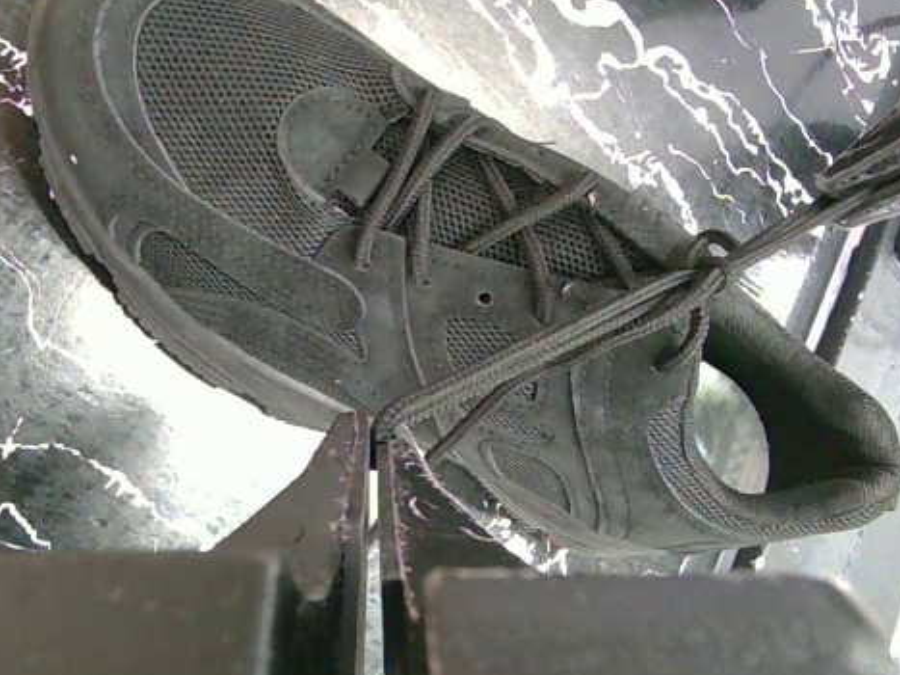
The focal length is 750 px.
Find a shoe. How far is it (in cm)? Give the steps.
Location: (322, 232)
Opposite edges: (29, 58), (846, 528)
Size in the image = √((846 - 29)² + (528 - 58)²) = 943 px
Real size ≈ 24.9 cm
Depth = focal length · real size / size in the image = 750 · 24.9 / 943 = 19.8 cm
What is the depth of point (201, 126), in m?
0.18
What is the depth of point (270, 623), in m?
0.04
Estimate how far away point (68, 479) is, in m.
0.22
